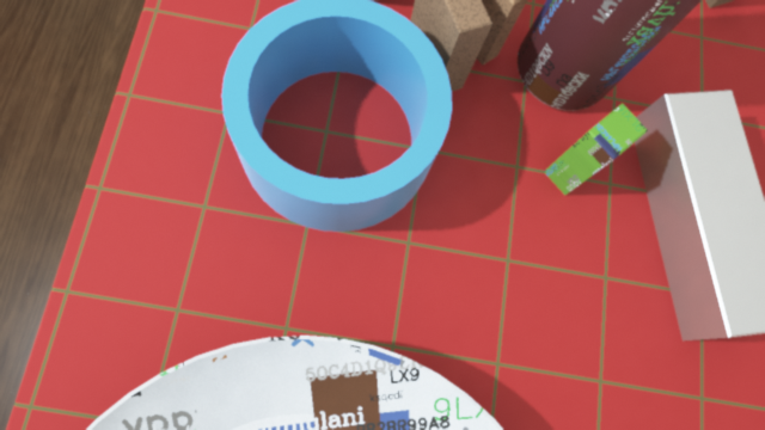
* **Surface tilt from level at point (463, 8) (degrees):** 0
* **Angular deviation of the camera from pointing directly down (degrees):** 16
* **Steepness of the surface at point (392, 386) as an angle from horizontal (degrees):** 35
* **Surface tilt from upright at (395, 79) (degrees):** 0
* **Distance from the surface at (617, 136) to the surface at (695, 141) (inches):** 2.1
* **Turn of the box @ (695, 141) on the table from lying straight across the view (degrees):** 84
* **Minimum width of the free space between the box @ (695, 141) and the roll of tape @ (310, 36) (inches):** 4.3
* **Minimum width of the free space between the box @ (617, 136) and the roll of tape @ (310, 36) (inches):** 2.3
